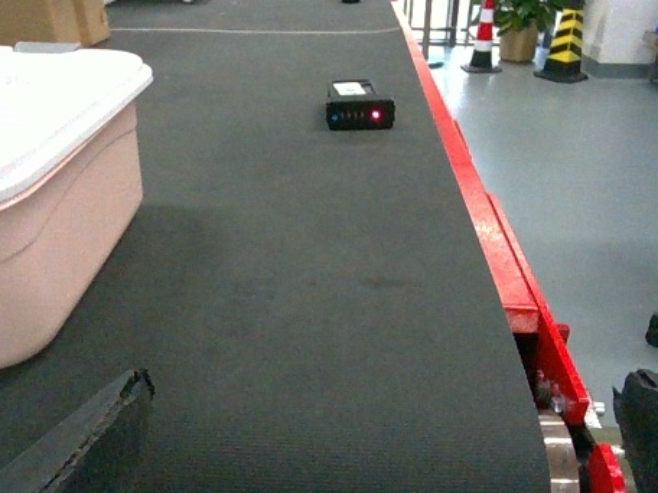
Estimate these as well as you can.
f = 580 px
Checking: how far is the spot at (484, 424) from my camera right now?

0.375m

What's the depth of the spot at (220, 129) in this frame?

0.870m

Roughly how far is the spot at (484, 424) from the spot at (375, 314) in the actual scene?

0.128m

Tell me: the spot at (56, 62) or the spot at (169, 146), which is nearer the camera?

The spot at (56, 62)

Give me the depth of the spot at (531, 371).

0.474m

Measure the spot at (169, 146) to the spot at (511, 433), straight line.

0.608m

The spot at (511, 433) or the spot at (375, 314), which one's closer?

The spot at (511, 433)

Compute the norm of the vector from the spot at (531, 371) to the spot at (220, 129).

0.587m

